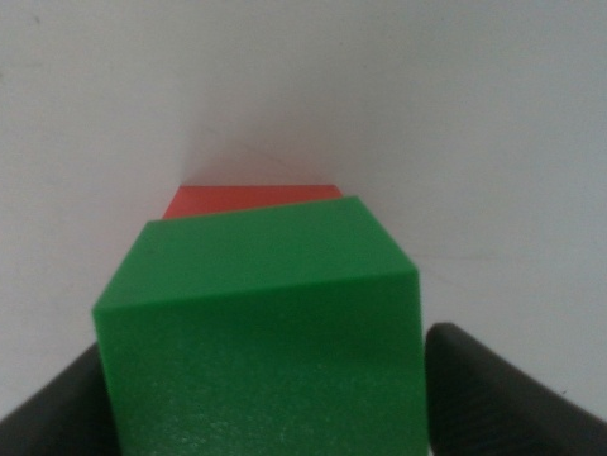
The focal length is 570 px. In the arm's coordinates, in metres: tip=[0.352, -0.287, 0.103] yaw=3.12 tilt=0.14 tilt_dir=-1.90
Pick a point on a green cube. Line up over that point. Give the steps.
Green cube: at (259, 331)
Where the gripper would land: (289, 368)
Gap right in the image ≈ -0.006 m
Gap up in the image ≈ 0.019 m
Image right, in the arm's axes = (cos(yaw), sin(yaw)) = (cos(3.12), sin(3.12)) = (-1.000, 0.022)
Image up, in the arm's axes = (-sin(yaw), cos(yaw)) = (-0.022, -1.000)
Move = gap right × image right + gap up × image up = -0.006 × (-1.000, 0.022) + 0.019 × (-0.022, -1.000) = (0.006, -0.019) m
Target = tip + move = (0.352, -0.287) + (0.006, -0.019) = (0.358, -0.306) m
Distance to move = √(0.006² + (-0.019)²) = 0.01992 m
Already lined up (within 0.02 m)? 0.01992 < 0.02, so yes
